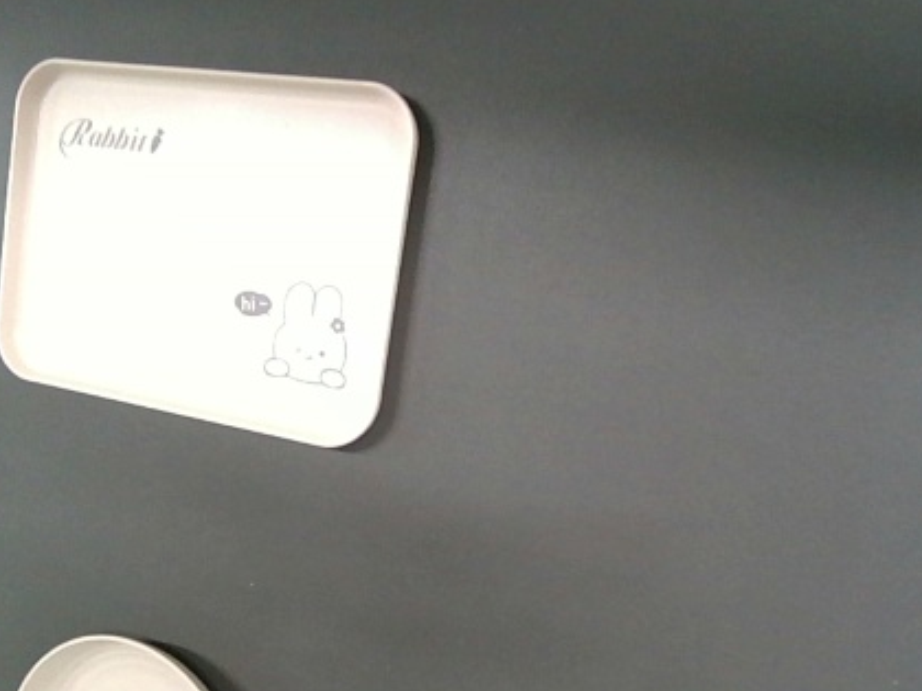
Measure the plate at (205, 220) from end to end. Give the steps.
Real span: about 22.3 cm
Edge pixels: (177, 412), (224, 73)
Apparent span = sqrt((224 - 177)^2 + (412 - 73)^2) = 342 px
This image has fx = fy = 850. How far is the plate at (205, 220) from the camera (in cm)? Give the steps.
Distance from the camera = focal length * real span / apparent span = 850 * 22.3 / 342 = 55.4 cm
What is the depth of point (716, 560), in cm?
47.3
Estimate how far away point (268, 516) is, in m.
0.559
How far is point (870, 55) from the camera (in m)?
0.432
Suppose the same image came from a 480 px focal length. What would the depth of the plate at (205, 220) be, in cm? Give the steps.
Distance from the camera = focal length * real span / apparent span = 480 * 22.3 / 342 = 31.3 cm
